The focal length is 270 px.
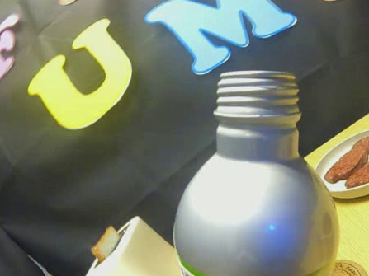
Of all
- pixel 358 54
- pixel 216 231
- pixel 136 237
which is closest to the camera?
pixel 216 231

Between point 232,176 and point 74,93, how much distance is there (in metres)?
0.716

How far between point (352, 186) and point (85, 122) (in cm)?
64.0

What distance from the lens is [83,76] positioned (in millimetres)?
699

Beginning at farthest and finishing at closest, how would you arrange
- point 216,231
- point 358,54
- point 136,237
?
point 358,54 → point 136,237 → point 216,231

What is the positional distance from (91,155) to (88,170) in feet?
0.151

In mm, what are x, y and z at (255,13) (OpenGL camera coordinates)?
(156, 403, -653)

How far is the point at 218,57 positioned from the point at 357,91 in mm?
393

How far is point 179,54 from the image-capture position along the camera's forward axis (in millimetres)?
678

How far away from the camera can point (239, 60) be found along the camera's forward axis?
666 mm

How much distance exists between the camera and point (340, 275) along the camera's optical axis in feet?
0.731

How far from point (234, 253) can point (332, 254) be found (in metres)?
0.036

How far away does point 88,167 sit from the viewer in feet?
2.295

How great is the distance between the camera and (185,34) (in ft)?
2.219

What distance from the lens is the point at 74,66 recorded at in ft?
2.303

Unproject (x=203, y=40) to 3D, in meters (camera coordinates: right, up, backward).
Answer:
(0.031, 0.299, -0.672)

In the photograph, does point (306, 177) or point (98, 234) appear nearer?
point (306, 177)

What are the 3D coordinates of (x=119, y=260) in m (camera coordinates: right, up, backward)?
(-0.109, -0.199, -0.361)

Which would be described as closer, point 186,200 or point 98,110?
point 186,200

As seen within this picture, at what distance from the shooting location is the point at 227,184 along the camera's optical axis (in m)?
0.080

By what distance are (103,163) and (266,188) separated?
0.667m

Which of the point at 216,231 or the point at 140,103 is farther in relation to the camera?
the point at 140,103

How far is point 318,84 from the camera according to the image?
65.1 centimetres
